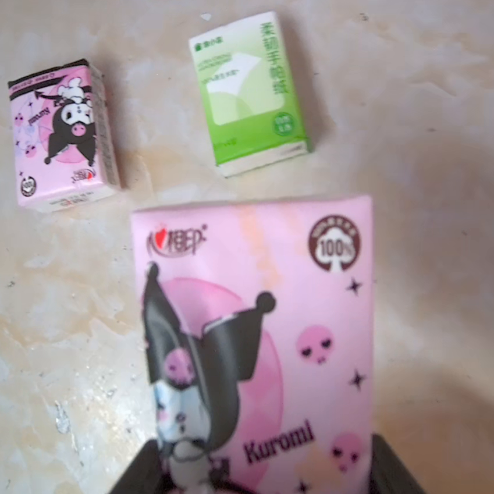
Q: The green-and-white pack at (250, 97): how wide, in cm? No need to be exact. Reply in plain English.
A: Looks like 5cm.
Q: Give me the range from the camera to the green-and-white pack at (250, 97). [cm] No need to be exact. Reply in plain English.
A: Roughly 21cm from the viewpoint.
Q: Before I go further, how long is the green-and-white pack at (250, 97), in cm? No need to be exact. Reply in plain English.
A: Roughly 8cm.
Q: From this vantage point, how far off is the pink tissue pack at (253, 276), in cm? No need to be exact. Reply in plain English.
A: It's about 8cm away.
